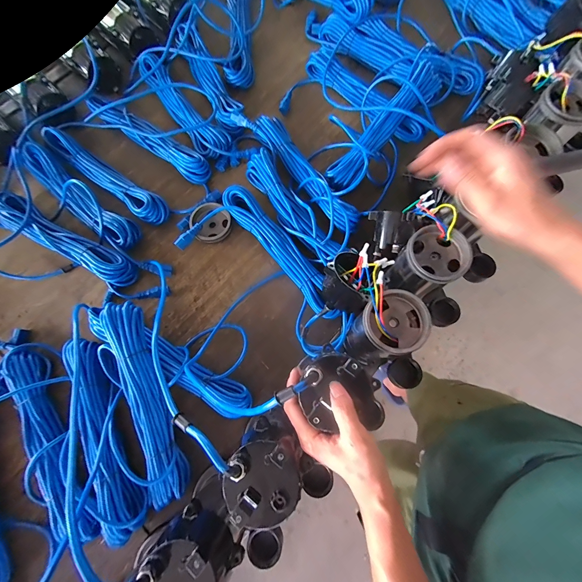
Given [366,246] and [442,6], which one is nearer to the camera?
[366,246]

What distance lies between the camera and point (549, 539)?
24.8 centimetres

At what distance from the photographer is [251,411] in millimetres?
305

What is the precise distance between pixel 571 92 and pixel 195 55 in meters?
0.811

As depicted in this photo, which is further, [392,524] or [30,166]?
[30,166]

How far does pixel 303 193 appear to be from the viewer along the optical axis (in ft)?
2.100

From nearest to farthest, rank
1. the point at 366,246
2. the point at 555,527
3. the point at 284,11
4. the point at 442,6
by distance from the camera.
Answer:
the point at 555,527 → the point at 366,246 → the point at 442,6 → the point at 284,11

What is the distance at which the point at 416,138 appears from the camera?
2.203ft

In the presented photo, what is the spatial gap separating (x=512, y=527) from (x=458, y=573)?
0.102 m

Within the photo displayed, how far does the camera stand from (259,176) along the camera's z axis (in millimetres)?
629

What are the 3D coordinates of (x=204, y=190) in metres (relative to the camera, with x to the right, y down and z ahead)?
(-0.203, -0.236, 0.673)

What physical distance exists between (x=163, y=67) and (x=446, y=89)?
70.4 cm

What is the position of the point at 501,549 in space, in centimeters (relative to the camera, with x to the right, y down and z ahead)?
(20.8, 25.5, 28.3)

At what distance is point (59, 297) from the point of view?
61.7cm

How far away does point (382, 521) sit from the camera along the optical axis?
0.949ft

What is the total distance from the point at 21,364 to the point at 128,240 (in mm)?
303

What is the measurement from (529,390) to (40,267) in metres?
1.944

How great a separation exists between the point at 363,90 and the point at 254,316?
59.7cm

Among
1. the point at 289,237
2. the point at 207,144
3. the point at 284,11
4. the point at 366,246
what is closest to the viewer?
the point at 366,246

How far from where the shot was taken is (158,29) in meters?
0.774

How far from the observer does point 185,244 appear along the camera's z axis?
1.974ft

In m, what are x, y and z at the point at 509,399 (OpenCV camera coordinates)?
(0.410, 0.203, 0.538)
